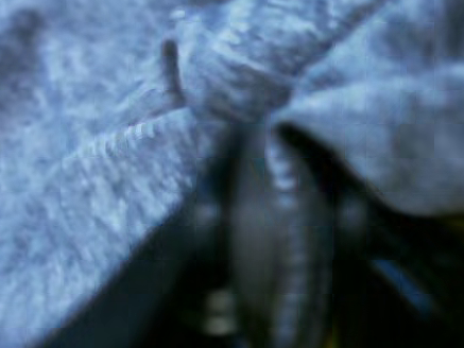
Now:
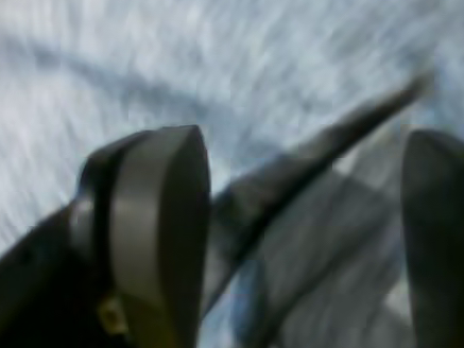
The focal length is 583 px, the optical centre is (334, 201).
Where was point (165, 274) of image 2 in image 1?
on the gripper
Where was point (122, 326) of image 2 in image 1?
on the gripper
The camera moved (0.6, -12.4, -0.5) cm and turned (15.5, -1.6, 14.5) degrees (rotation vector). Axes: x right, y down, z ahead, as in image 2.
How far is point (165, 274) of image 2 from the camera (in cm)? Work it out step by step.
Match in image 1: it moves with the camera, so can't triangulate
Estimated depth ~ 8.7 cm
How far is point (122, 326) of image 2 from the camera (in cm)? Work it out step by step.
Match in image 1: it moves with the camera, so can't triangulate
Estimated depth ~ 8.9 cm
